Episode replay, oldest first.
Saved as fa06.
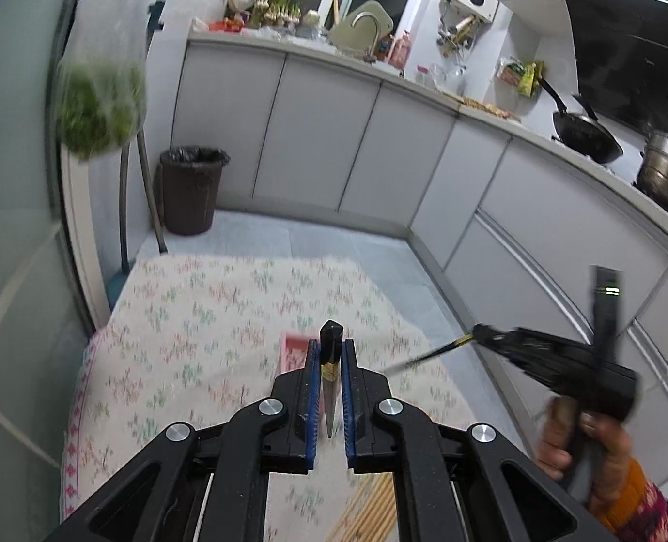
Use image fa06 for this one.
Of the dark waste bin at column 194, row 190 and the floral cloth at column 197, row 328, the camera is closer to the floral cloth.
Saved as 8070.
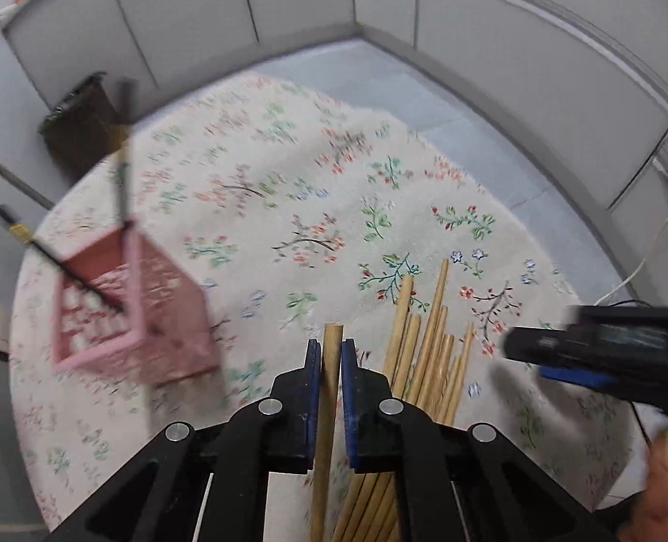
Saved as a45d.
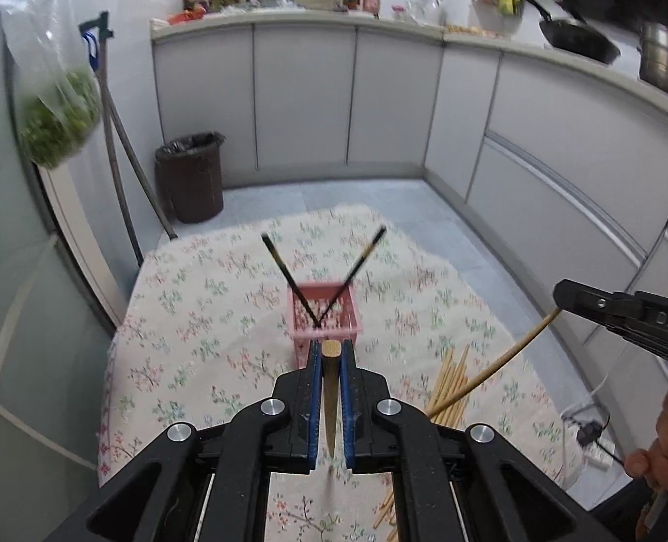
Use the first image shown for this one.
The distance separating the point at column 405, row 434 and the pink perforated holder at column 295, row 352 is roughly 31.8 centimetres.
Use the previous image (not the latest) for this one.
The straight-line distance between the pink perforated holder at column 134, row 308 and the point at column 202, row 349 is 7.7 centimetres.
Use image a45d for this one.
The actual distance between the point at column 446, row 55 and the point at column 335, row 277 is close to 119.3 centimetres.
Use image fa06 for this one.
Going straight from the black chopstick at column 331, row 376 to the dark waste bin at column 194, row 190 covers 102.9 centimetres.
